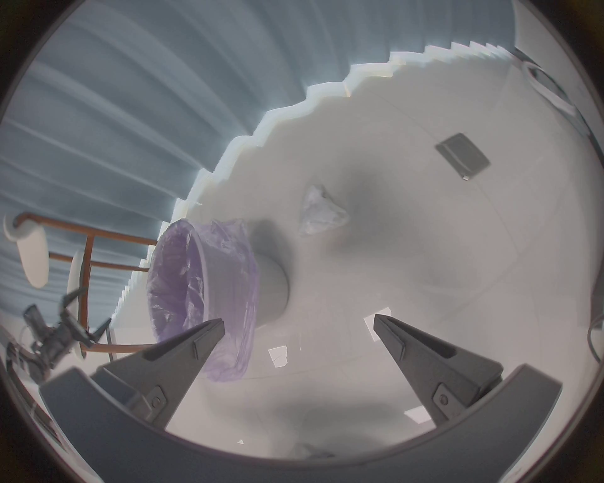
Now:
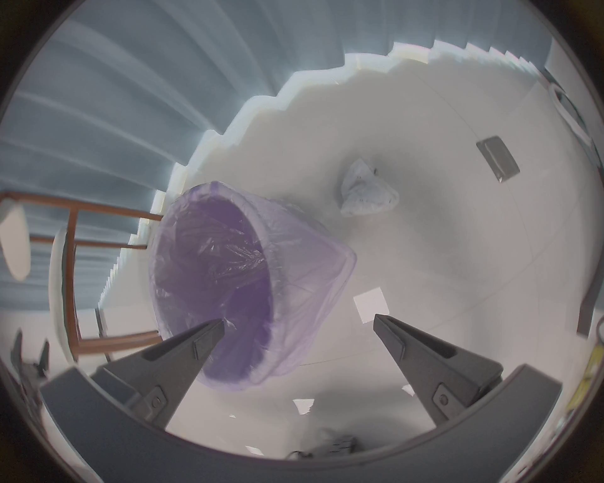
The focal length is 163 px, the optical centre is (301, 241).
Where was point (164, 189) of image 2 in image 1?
[169, 220]
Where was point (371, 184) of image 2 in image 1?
[320, 206]
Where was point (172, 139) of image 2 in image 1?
[171, 178]
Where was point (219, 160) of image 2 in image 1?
[211, 194]
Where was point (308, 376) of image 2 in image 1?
[285, 386]
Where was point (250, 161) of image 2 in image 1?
[234, 194]
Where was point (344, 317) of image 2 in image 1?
[311, 329]
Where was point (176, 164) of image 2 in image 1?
[177, 199]
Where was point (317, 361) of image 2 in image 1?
[291, 371]
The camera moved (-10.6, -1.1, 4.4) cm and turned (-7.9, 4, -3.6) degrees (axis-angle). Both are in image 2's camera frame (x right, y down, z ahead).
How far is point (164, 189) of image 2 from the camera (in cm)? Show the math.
Match in image 1: (169, 220)
Lens distortion: too large to triangulate
Depth ~ 54.6 cm
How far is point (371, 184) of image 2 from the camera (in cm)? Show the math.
Match in image 1: (320, 206)
Lens distortion: too large to triangulate
Depth ~ 27.2 cm
